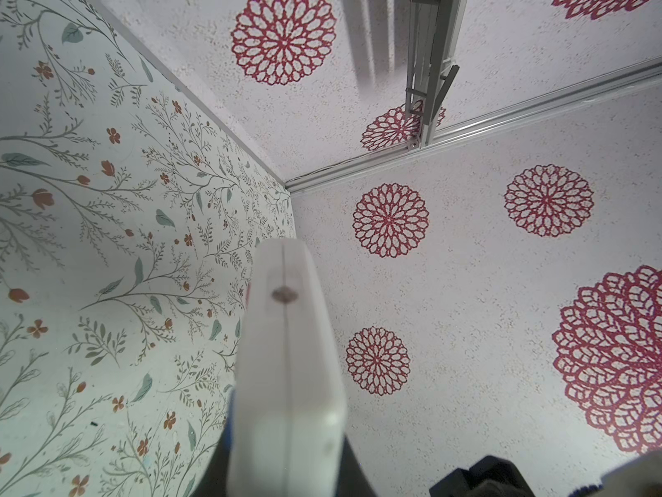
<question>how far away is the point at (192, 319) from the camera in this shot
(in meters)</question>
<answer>0.336m.</answer>
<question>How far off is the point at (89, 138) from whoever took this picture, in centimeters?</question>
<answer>23.9cm.</answer>
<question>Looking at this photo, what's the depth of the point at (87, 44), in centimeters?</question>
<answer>25.4cm.</answer>
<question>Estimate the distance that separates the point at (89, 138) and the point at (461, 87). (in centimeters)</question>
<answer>71.3cm.</answer>
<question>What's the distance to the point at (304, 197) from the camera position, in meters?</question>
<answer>0.927m.</answer>
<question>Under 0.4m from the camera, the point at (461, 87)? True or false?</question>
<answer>False.</answer>
